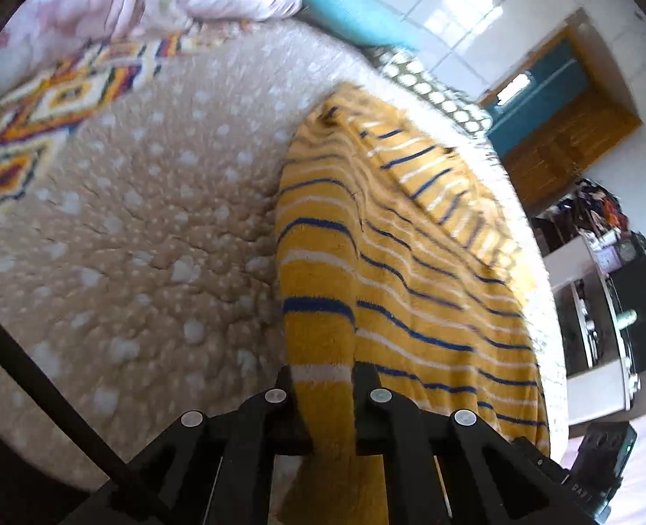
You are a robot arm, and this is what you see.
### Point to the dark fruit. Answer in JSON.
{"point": null}

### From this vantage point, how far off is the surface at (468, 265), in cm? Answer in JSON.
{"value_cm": 28.0}

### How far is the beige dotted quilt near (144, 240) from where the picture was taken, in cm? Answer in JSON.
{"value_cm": 13.8}

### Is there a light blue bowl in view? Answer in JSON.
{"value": false}

